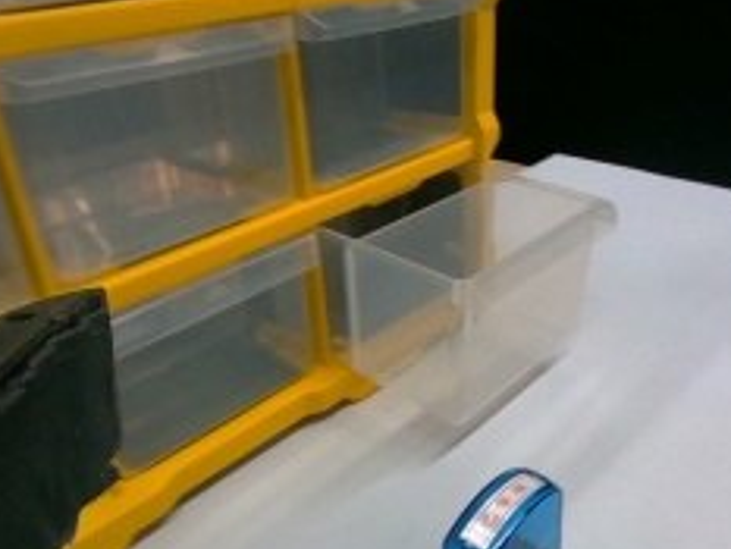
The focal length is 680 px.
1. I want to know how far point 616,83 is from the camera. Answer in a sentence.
Point 616,83 sits about 0.799 meters away.
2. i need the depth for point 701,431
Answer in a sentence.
I'd say 0.337 meters.
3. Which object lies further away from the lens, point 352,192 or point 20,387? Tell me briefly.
Point 352,192.
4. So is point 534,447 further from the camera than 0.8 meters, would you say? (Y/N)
N.
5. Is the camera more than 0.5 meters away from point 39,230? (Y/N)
N.
